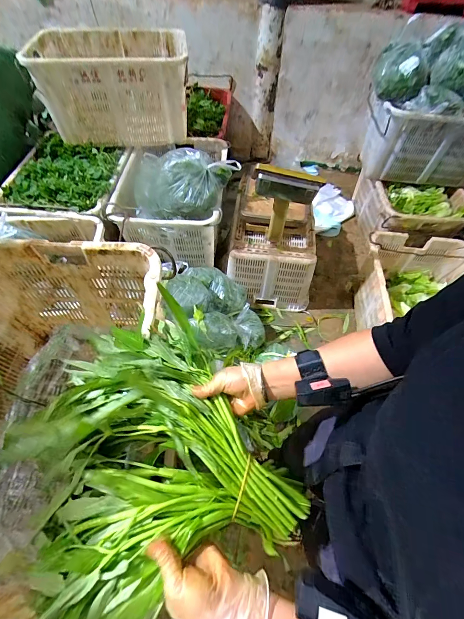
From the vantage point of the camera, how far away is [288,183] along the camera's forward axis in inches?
39.81

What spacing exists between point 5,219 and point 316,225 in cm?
172.3

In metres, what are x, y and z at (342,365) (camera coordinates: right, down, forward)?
(0.154, 0.078, 0.408)

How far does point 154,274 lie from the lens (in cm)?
61.2

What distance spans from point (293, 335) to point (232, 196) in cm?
114.2

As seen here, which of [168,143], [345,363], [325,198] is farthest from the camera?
[325,198]

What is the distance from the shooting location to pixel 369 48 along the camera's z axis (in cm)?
202.8

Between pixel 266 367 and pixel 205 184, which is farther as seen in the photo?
pixel 205 184

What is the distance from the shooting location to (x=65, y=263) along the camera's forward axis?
701 millimetres

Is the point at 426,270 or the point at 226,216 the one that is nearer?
the point at 426,270

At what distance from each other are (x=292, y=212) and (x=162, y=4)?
148.4 centimetres

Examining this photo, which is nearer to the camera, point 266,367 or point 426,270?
point 266,367

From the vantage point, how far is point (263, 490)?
390 millimetres

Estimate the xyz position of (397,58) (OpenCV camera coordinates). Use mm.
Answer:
(895, -1357, 1578)

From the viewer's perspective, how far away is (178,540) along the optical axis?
0.335 meters

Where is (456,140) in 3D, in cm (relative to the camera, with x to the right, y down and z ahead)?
(119.0, -89.9, 155.1)

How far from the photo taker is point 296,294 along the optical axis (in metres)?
1.487

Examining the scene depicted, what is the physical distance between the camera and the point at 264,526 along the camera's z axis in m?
0.386

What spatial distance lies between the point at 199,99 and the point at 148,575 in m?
2.188

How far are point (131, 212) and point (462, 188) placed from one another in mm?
1921

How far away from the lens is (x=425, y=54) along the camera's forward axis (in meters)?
1.558

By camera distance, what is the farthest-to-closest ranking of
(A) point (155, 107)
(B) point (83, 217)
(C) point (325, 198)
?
(C) point (325, 198)
(A) point (155, 107)
(B) point (83, 217)

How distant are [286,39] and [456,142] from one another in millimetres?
1164
